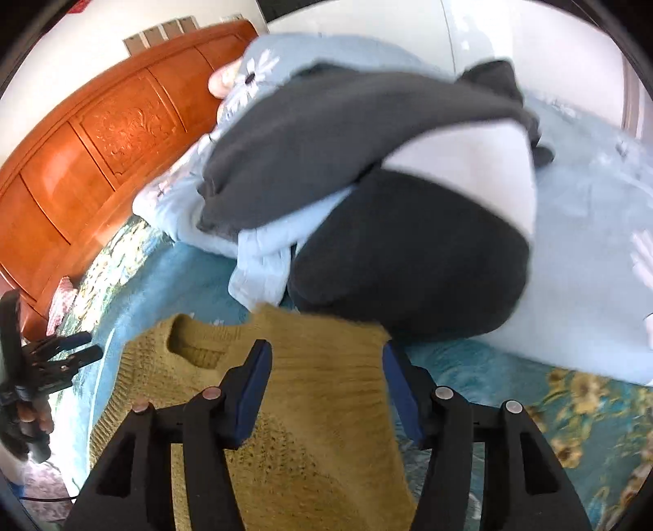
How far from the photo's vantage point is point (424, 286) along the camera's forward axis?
162mm

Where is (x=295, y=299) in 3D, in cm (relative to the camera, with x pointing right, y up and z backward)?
(-2.6, -1.7, -21.9)

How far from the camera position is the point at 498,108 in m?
0.139

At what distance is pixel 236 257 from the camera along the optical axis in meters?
0.327

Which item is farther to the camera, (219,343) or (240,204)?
(219,343)

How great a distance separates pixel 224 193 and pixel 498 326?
11.06 inches

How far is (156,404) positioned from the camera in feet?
0.702

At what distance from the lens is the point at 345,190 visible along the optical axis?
18.9 centimetres

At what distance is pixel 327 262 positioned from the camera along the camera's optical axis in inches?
7.50

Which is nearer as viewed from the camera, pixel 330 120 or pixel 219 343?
pixel 330 120

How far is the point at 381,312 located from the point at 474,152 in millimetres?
139

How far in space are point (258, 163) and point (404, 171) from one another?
128mm

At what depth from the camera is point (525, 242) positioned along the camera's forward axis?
13.5 cm

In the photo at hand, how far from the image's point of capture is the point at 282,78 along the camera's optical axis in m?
0.549

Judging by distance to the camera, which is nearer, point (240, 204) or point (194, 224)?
point (240, 204)

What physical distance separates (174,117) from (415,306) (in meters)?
1.110

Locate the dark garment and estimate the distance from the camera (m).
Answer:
(408, 261), 0.161 m

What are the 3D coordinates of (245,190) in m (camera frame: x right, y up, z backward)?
(-0.076, 0.086, -0.218)
